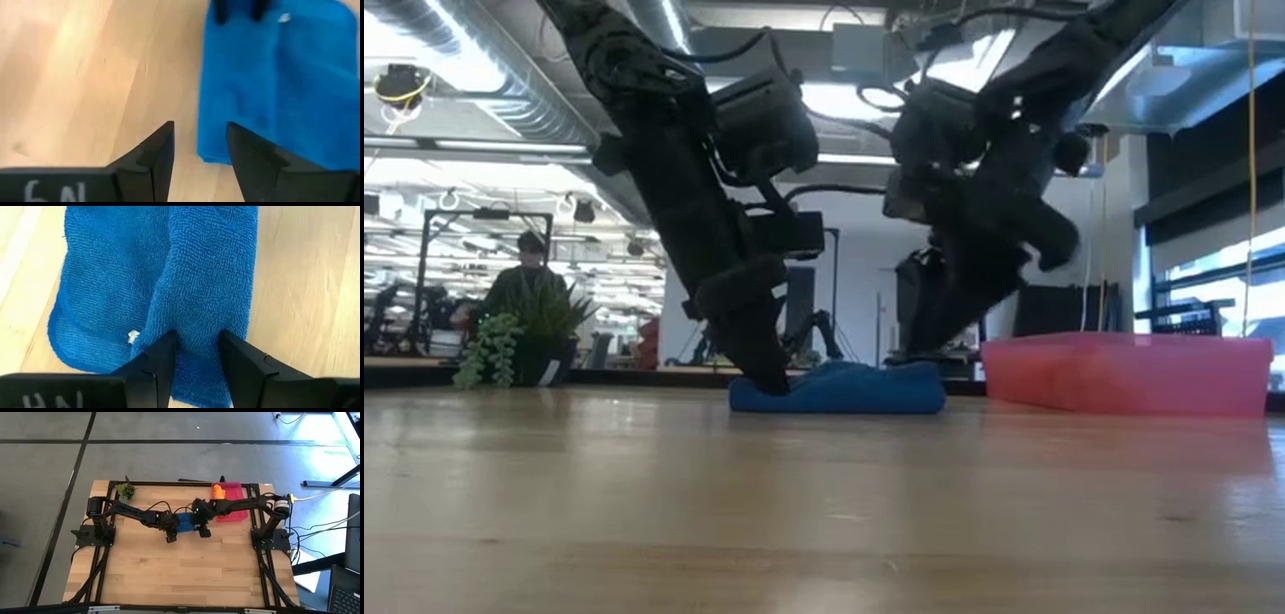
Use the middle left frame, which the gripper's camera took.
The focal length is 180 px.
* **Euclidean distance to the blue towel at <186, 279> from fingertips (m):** 0.04
